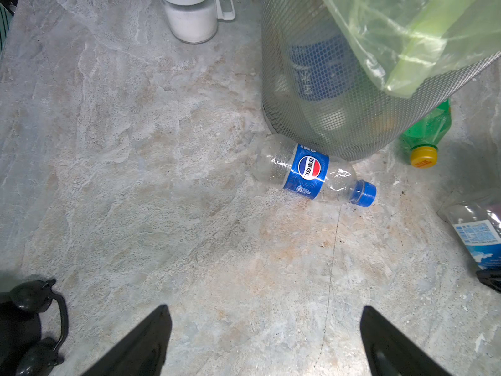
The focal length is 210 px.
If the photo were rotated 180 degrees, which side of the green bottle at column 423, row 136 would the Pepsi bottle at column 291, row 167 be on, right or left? Right
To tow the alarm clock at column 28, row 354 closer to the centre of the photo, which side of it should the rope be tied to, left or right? Right
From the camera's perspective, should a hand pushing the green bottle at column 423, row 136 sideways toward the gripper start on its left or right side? Right
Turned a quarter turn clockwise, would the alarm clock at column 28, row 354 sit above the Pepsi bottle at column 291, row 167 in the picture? Yes
